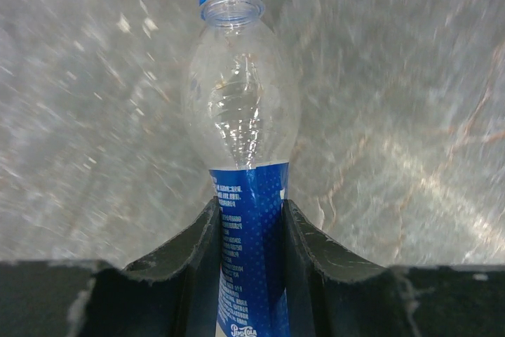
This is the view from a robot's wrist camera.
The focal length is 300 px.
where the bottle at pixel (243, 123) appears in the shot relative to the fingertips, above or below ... above
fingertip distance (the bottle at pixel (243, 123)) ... 6cm
